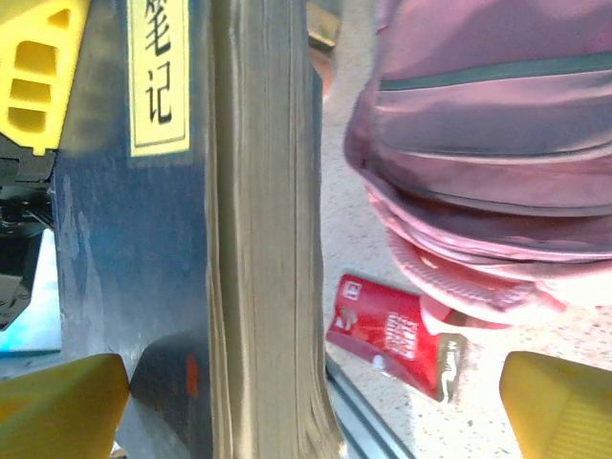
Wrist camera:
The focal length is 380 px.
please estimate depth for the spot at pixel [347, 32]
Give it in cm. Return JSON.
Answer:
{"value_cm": 50}
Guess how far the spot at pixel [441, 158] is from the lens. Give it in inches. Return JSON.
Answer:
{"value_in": 10}
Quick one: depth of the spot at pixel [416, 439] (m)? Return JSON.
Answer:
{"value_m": 0.32}
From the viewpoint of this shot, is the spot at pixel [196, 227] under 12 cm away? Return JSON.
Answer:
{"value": true}
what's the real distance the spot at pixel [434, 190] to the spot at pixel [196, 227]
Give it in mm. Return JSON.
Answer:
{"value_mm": 241}
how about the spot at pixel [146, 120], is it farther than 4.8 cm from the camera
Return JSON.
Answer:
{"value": true}
